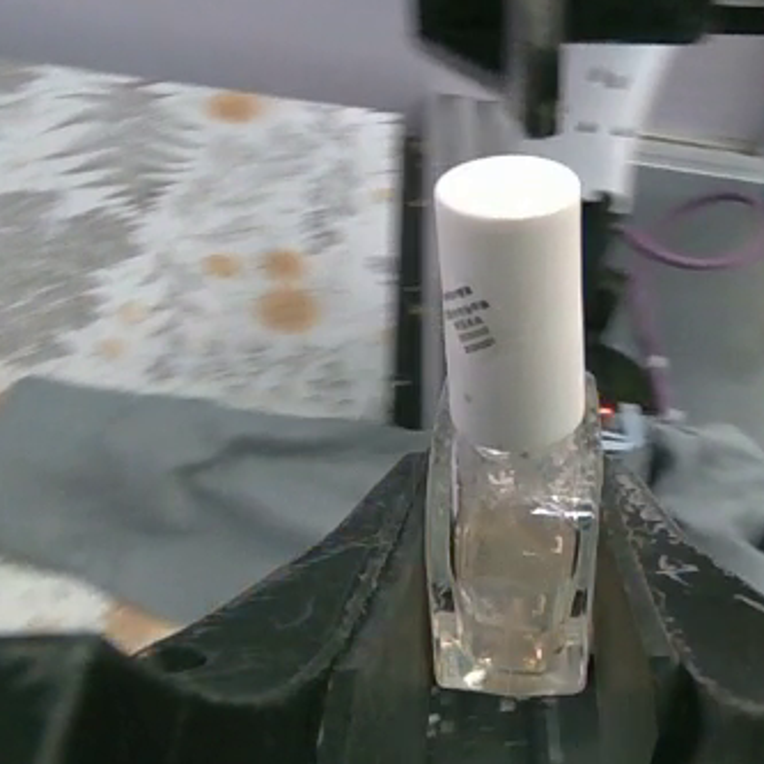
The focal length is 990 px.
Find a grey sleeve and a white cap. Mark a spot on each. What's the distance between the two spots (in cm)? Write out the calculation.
Grey sleeve: pixel (161, 494), depth: about 46.0 cm
White cap: pixel (505, 196), depth: about 9.8 cm
Difference across the image: about 18.7 cm
Depth difference = 46.0 - 9.8 = 36.2 cm
Distance = sqrt(difference across the image^2 + depth difference^2) = sqrt(18.7^2 + 36.2^2) = 40.7 cm
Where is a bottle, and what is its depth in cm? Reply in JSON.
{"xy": [519, 453], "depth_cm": 11.2}
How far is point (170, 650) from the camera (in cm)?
7.7
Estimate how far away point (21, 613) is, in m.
0.44
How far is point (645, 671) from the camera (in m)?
0.07
